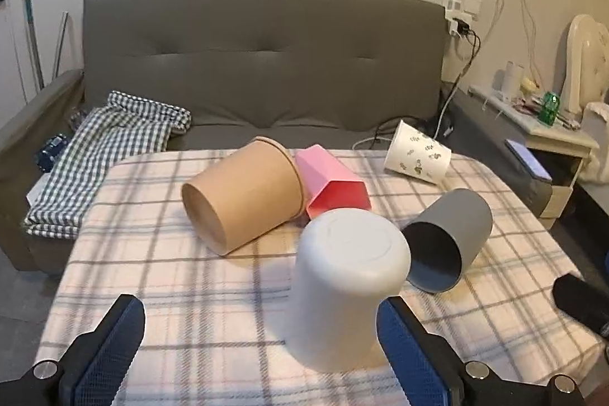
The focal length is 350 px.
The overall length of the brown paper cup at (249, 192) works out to 4.4 inches.
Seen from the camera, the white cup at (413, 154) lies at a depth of 15.9 inches.
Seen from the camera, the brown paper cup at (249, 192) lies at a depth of 11.2 inches.
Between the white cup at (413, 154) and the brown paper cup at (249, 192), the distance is 9.6 inches.
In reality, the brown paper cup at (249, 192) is 2.9 inches wide.
